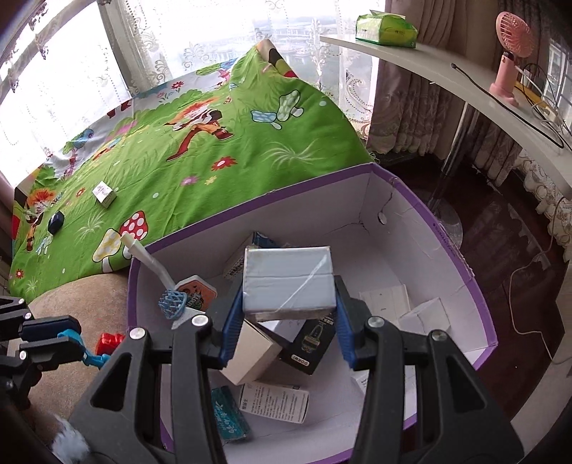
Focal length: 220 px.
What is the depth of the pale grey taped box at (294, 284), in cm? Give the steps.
Actual size ≈ 4.4 cm
Edges: (243, 284), (334, 284)
Size in pixels = 334 - 243 = 91 px
Distance from the camera = focal length * actual size / size in pixels = 220 * 4.4 / 91 = 10.6 cm
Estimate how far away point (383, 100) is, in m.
0.760
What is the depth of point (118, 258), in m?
0.212
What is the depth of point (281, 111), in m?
0.326
